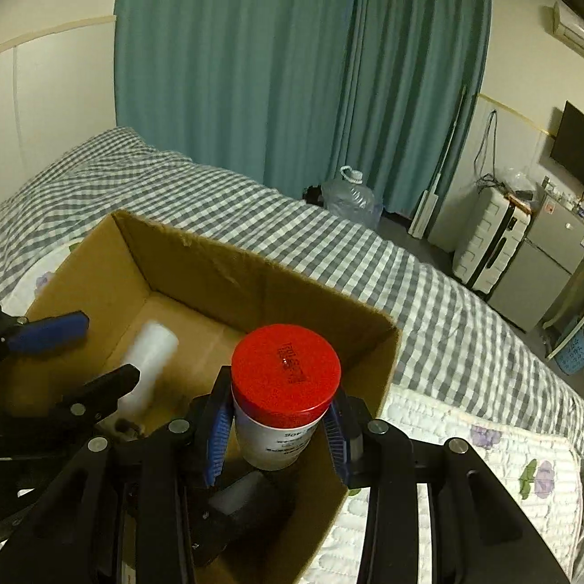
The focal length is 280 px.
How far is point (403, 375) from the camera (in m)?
0.231
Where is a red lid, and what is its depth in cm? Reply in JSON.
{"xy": [284, 368], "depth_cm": 8.7}
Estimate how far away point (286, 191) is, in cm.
169.8
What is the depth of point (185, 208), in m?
0.368
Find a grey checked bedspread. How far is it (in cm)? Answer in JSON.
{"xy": [458, 356], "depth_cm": 24.2}
